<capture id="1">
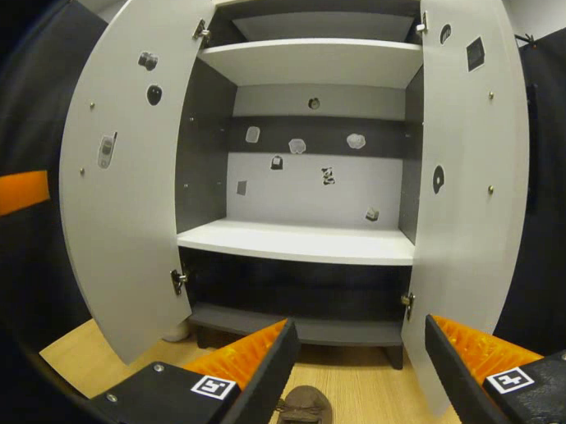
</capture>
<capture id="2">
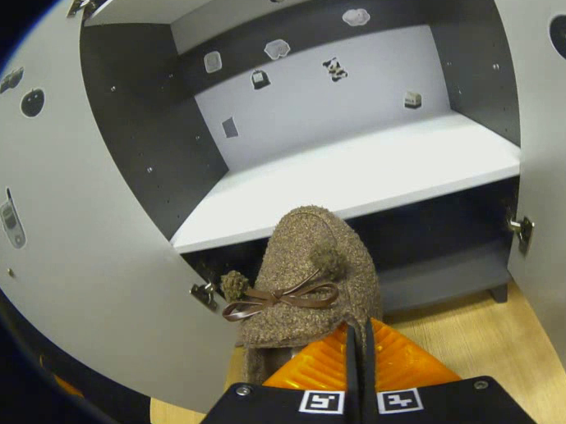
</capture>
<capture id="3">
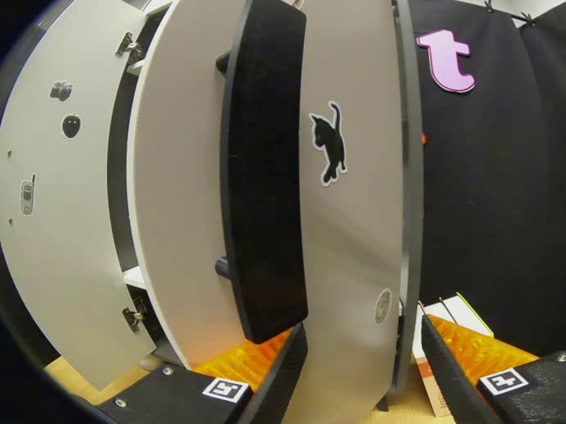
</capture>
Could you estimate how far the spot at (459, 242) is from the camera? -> 60.0 cm.
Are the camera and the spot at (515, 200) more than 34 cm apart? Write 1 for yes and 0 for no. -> 1
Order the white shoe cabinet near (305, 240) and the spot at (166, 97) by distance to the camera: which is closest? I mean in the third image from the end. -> The spot at (166, 97).
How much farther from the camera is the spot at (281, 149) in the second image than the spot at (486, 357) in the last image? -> 48.5 cm.
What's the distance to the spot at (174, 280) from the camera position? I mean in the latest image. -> 10.5 cm.
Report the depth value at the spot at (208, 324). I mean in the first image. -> 58.4 cm.
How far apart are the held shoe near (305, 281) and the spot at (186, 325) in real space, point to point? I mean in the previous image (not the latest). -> 30.3 cm.
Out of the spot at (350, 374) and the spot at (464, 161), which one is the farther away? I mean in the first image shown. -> The spot at (350, 374).
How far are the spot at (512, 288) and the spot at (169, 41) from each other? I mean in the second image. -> 95.6 cm.
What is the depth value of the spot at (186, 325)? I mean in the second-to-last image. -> 35.5 cm.
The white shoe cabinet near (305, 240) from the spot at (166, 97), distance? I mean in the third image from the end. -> 44.7 cm.
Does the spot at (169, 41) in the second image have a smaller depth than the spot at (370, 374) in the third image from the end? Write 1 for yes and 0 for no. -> 1
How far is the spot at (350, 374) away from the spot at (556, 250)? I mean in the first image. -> 89.9 cm.
